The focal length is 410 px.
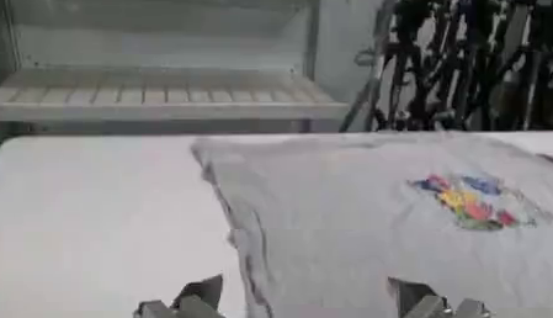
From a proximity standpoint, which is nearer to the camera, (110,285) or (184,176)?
(110,285)

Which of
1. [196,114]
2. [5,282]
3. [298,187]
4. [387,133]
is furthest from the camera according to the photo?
[196,114]

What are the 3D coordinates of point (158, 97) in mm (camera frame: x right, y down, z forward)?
(-303, -154, 1050)

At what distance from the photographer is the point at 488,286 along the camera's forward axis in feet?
1.186

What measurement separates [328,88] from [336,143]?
2.756 feet

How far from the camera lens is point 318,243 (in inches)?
16.04

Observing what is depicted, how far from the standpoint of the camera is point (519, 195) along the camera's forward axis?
1.737 feet

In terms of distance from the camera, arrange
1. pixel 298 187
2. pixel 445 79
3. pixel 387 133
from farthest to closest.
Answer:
pixel 445 79 > pixel 387 133 > pixel 298 187

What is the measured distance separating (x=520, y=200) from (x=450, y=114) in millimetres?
955

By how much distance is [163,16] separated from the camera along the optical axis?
1.234 metres

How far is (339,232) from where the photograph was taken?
1.400 feet

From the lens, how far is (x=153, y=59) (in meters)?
1.280

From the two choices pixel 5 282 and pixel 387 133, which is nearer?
pixel 5 282

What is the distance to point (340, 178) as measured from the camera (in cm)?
54.7

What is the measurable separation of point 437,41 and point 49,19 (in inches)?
42.78

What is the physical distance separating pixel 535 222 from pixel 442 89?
969 millimetres

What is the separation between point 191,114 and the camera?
1.017 metres

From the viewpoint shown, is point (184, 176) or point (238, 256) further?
point (184, 176)

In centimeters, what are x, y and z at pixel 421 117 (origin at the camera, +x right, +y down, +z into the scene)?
(46.6, -13.0, 130.7)

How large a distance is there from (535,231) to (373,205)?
18.2cm

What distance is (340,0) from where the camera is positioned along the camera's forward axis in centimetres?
130.9

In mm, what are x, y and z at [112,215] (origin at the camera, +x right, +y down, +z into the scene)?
(-176, 61, 433)

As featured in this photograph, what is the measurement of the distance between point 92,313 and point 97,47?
1092mm
